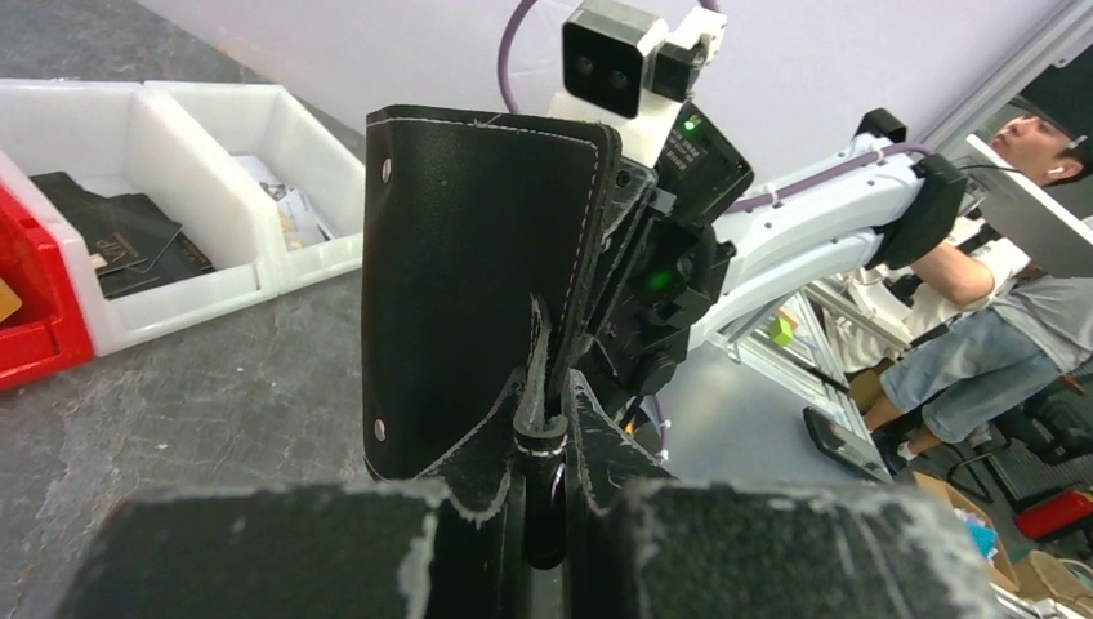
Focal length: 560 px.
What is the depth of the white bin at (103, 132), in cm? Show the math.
Actual size: about 18.5 cm
Edge pixels: (70, 83), (199, 321)
Apparent size = sqrt((199 - 70)^2 + (321 - 83)^2) = 271 px
Distance = focal length * actual size / apparent size = 560 * 18.5 / 271 = 38.2 cm
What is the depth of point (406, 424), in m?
0.16
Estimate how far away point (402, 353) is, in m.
0.16
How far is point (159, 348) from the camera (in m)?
0.36
